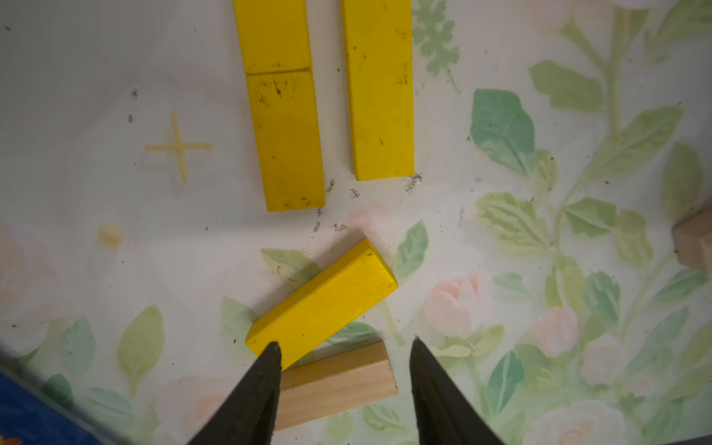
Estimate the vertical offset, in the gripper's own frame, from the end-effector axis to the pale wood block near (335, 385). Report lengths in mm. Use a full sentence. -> The TCP, moving up or down in the gripper's own frame to center on the pale wood block near (335, 385), needs to go 75 mm down.
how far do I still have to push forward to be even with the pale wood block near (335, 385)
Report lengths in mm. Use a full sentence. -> To be level with the pale wood block near (335, 385), the gripper must still advance 34 mm.
